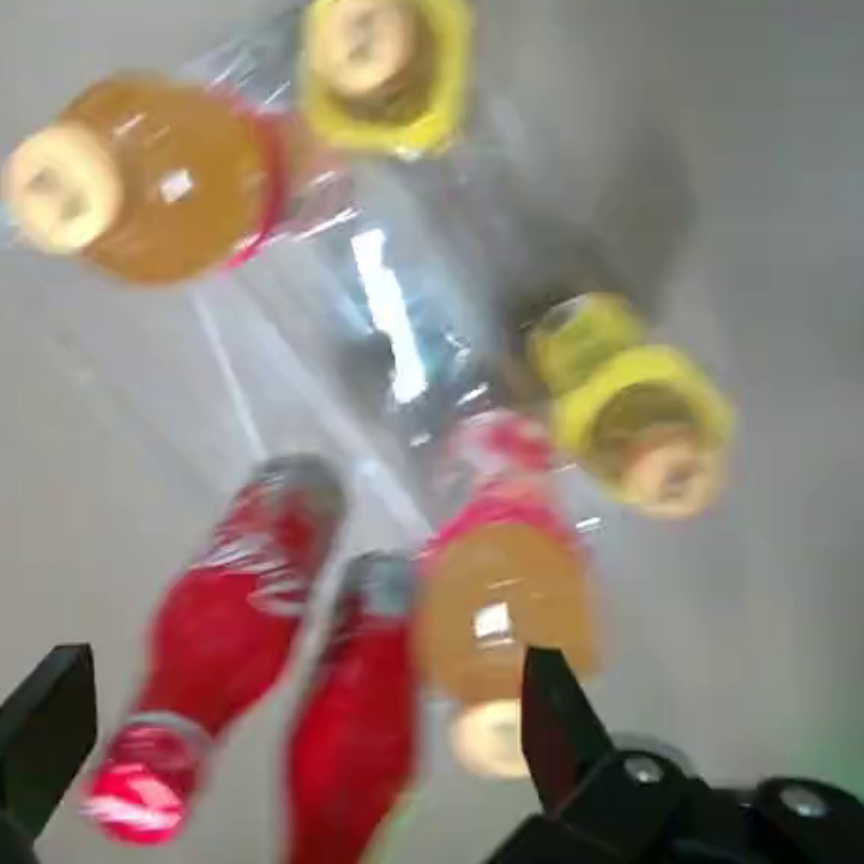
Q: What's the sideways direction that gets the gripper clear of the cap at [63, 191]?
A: Right.
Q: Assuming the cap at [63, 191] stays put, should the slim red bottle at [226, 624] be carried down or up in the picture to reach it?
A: Up.
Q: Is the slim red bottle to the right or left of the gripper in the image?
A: Left.
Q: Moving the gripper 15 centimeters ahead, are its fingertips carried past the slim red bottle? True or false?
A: True.
